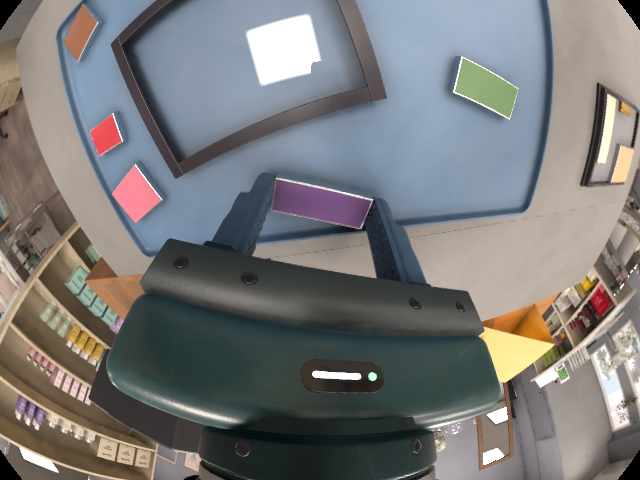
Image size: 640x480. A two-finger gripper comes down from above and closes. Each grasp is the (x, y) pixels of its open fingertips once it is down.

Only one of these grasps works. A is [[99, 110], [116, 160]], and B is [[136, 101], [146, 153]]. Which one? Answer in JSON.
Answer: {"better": "A", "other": "misses"}

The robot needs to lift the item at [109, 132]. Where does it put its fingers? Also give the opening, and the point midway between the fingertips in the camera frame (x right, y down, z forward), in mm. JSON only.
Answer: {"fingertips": [[100, 108], [118, 159]], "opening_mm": 48, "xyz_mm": [-166, -84, 114]}

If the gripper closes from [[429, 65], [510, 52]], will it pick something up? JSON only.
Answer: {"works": false, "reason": "slips"}

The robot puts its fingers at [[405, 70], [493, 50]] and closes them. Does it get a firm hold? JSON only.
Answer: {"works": false, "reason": "slips"}

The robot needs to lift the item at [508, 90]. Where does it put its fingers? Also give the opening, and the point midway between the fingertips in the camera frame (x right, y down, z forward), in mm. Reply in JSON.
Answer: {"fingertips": [[473, 120], [489, 56]], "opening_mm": 48, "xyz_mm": [104, -97, 99]}

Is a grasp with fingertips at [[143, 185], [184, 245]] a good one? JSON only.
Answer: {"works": false, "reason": "finger_hits_object"}

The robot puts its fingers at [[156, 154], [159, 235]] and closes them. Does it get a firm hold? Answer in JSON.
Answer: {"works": false, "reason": "slips"}

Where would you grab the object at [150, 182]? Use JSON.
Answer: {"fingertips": [[118, 166], [158, 219]]}

